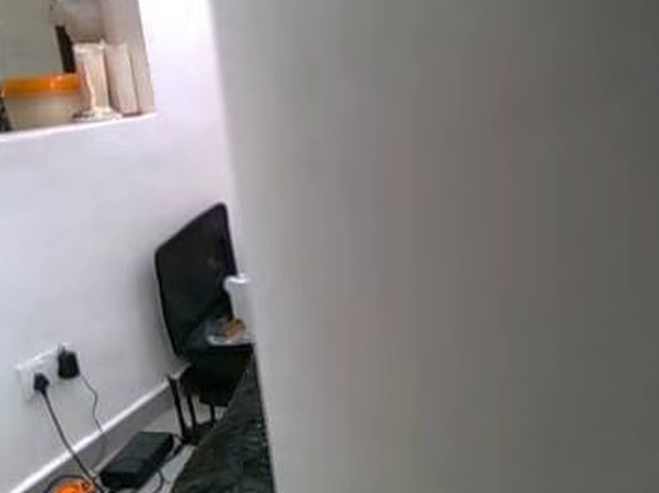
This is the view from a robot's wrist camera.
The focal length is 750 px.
Question: Depth to pixel x=320, y=314, please.
Answer: 5.6 centimetres

Question: What's the distance to pixel x=400, y=401 from the camera position?
Answer: 5.1 centimetres

Question: How far is pixel x=457, y=6 from where the picture was taken?
Answer: 4.5 centimetres

Question: From this vantage point, how far off is pixel x=403, y=191?
Answer: 4.8 centimetres

Question: Pixel x=301, y=104 is how far from the camera?
Answer: 5.1 centimetres

Question: What distance is there between pixel x=400, y=401 and pixel x=403, y=191?
Answer: 1.4 centimetres

Question: Camera distance of pixel x=309, y=162?
Answer: 5.2 centimetres

